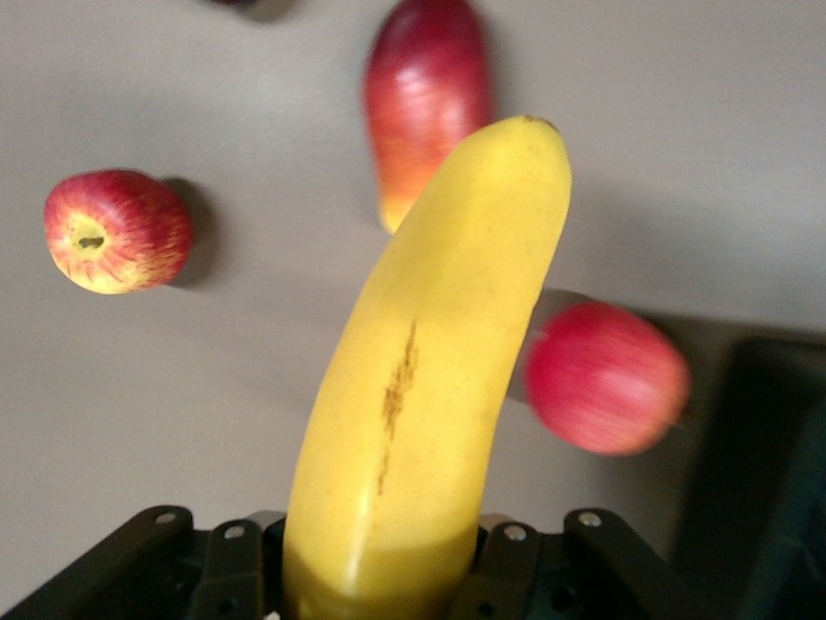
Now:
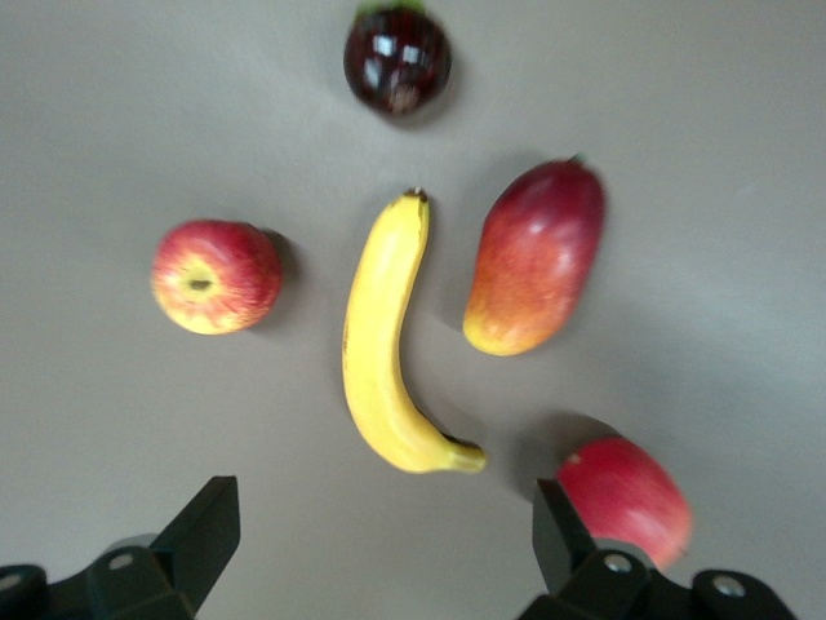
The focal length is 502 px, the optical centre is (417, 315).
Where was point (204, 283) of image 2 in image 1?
[99, 240]
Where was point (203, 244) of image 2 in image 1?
[79, 196]
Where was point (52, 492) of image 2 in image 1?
[64, 493]
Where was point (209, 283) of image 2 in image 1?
[103, 238]
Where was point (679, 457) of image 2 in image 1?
[673, 311]
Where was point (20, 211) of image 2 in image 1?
out of view
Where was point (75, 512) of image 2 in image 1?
[90, 507]
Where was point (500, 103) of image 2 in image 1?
out of view
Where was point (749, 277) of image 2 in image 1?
[702, 70]
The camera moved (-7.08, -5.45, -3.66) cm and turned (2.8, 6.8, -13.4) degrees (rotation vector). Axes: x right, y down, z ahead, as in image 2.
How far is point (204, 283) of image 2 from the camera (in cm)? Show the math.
Match in image 1: (99, 240)
Lens distortion: small
With the camera's turn undone = (99, 240) rotated by (-2.8, -6.8, 13.4) degrees = (39, 175)
Disparity in x = 39 - 204 = -165 px
Pixels from centre = 39 - 417 = -378 px
Depth = (focal length × move right - pixels from centre × move ahead) / disparity = (502 × (-7.08) - (-378) × (-3.66)) / (-165) = (-3554.16 - 1383.48) / (-165) = -4937.64 / (-165) = 29.9 cm
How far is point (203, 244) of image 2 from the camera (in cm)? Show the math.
Match in image 1: (79, 196)
Lens distortion: small
With the camera's turn undone = (79, 196) rotated by (-2.8, -6.8, 13.4) degrees = (29, 125)
Disparity in x = 29 - 203 = -174 px
Pixels from centre = 29 - 417 = -388 px
Depth = (focal length × move right - pixels from centre × move ahead) / disparity = (502 × (-7.08) - (-388) × (-3.66)) / (-174) = (-3554.16 - 1420.08) / (-174) = -4974.24 / (-174) = 28.6 cm
